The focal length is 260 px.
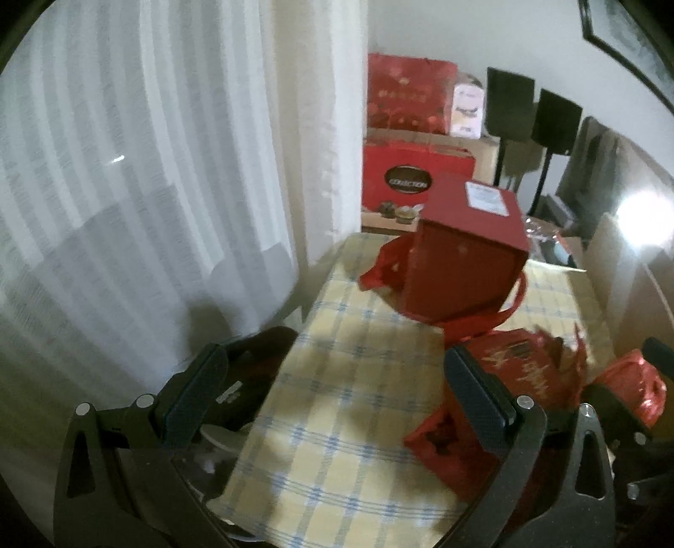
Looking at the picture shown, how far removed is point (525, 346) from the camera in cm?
14.2

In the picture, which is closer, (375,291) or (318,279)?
(375,291)

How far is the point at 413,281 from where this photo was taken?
21.9 cm

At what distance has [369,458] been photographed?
160mm

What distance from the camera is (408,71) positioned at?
0.446m

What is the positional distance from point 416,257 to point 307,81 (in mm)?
235

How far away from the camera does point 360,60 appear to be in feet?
1.106

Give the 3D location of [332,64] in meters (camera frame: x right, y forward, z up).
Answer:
(-0.004, 0.229, 0.241)

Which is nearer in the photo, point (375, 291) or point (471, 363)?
point (471, 363)

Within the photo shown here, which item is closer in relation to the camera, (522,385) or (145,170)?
(522,385)

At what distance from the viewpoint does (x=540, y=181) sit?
0.718 metres

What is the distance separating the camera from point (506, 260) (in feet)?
0.537

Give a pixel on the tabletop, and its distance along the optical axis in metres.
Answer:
(337,422), 0.184 metres

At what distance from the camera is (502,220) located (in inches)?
7.00

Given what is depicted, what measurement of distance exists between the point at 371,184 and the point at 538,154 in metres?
0.773

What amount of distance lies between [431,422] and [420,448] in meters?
0.023

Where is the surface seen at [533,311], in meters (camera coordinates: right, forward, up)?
(0.236, 0.248, -0.043)

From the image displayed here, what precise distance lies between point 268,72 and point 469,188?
262mm
